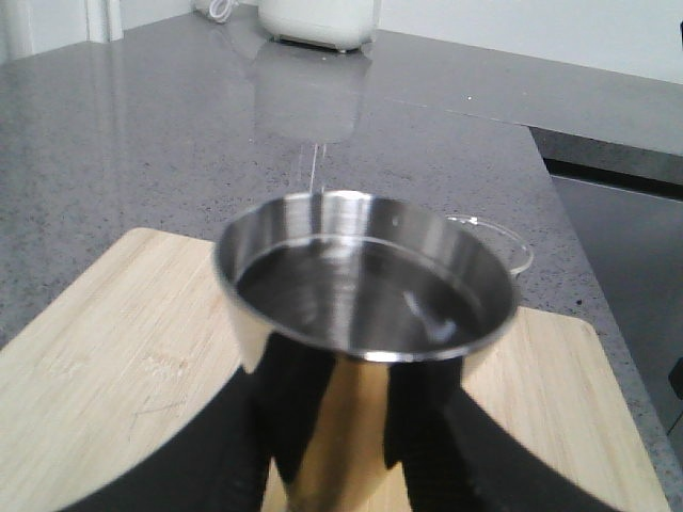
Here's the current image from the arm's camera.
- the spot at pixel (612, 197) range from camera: 732 mm
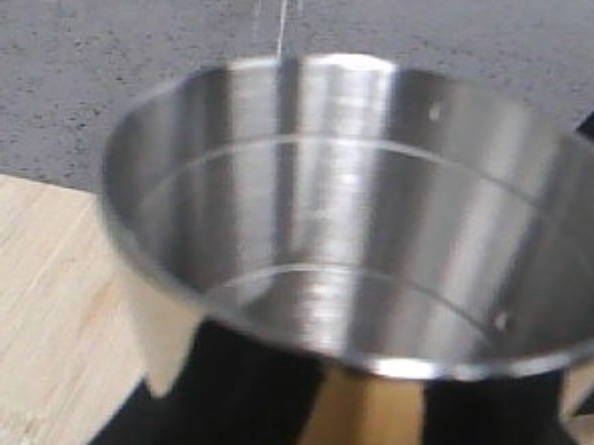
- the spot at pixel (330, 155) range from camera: 106 mm
